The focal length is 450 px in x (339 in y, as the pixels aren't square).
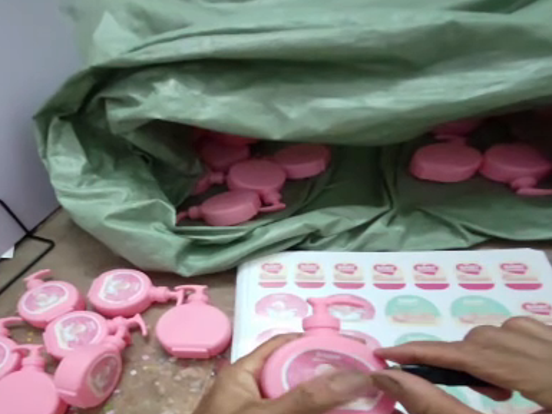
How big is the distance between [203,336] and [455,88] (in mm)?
323

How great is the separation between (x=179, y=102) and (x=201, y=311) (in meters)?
0.24

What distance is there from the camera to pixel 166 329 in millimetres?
368

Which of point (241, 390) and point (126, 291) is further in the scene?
point (126, 291)

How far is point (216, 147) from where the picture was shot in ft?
2.04

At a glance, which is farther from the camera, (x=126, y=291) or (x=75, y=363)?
(x=126, y=291)

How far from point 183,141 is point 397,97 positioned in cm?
23.0

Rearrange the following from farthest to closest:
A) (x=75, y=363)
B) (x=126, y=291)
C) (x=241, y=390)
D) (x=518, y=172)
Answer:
1. (x=518, y=172)
2. (x=126, y=291)
3. (x=75, y=363)
4. (x=241, y=390)

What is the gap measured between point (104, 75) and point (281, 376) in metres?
0.41

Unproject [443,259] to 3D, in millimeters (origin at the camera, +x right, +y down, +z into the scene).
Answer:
(144, 67, 450)

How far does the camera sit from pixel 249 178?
0.56m

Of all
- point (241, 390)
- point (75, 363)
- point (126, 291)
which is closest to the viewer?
point (241, 390)

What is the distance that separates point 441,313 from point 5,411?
37.6 cm

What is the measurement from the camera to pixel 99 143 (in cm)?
50.1

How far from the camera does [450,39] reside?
417 mm

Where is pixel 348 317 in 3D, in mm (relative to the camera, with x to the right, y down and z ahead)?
(61, 123, 389)

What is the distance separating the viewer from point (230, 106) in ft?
1.39

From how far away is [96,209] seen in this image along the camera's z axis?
43.0 cm

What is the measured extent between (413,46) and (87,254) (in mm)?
386

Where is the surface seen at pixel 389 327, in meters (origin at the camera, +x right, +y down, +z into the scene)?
(0.090, 0.130, 0.378)

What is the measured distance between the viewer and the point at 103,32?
25.11 inches

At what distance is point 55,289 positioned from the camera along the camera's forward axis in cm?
40.8
